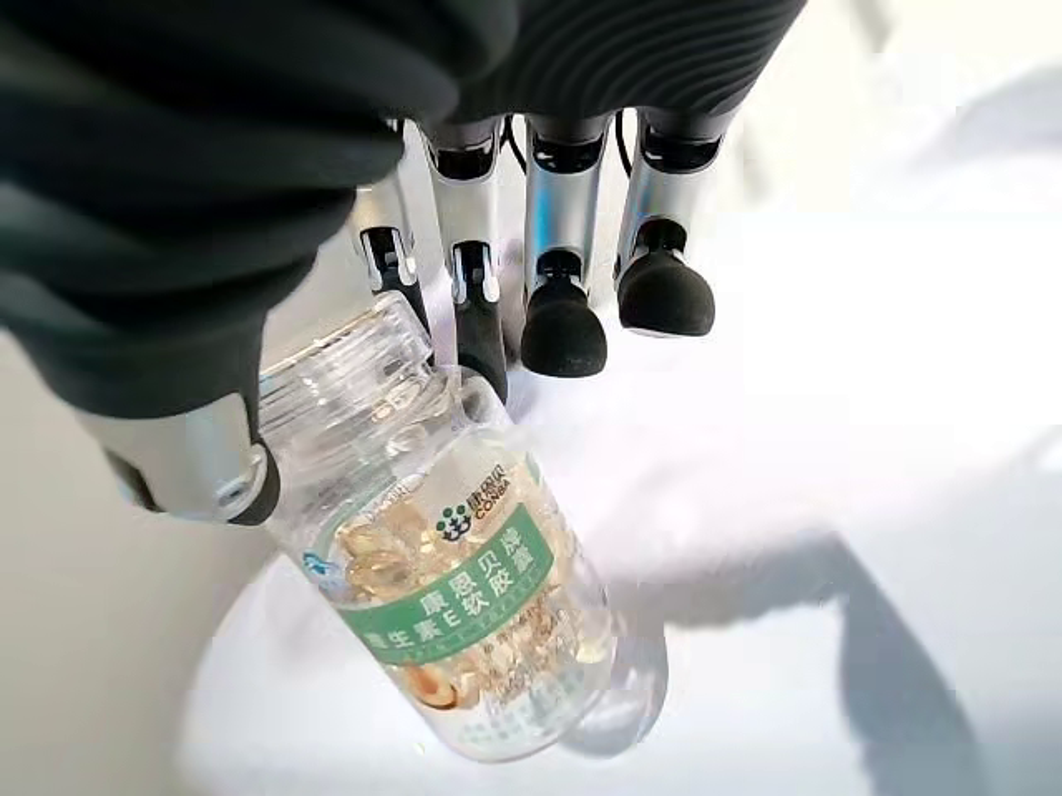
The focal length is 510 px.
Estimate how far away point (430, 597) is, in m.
0.080
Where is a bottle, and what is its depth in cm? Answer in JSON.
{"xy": [418, 514], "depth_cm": 8.0}
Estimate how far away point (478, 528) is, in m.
0.082
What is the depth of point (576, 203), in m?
0.108
